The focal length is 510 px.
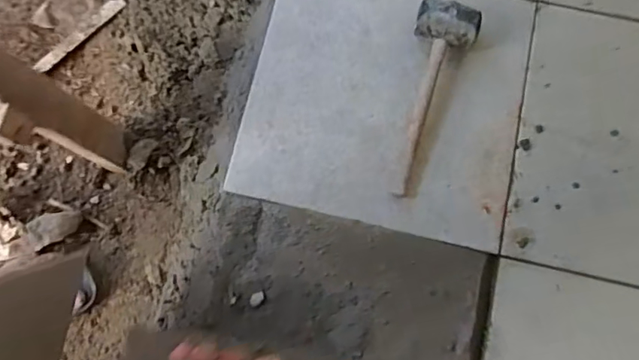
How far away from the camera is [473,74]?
0.769 m

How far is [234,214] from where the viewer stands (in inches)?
29.07

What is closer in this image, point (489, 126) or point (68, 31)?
point (489, 126)

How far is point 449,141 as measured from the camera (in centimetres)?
75.1

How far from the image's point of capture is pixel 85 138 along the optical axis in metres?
0.695

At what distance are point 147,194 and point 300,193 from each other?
0.848 feet

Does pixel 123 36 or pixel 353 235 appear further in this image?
pixel 123 36

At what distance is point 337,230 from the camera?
731 mm

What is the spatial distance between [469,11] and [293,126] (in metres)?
0.303

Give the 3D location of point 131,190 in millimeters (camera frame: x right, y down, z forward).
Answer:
(-298, 16, 815)

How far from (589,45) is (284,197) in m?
0.524

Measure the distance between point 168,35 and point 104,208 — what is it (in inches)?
11.80

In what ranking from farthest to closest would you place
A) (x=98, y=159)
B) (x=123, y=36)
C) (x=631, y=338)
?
(x=123, y=36)
(x=98, y=159)
(x=631, y=338)

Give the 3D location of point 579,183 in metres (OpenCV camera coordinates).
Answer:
(0.378, 0.005, 0.745)

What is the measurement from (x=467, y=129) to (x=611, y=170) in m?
0.217

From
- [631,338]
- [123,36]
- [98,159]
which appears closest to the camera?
[631,338]

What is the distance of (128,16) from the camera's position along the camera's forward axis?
869 mm

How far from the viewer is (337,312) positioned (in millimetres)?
705

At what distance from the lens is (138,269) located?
2.594ft

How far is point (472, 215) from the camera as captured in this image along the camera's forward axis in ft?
2.414

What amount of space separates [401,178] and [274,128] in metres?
0.201

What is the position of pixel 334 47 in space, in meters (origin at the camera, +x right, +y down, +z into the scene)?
(0.024, -0.206, 0.792)
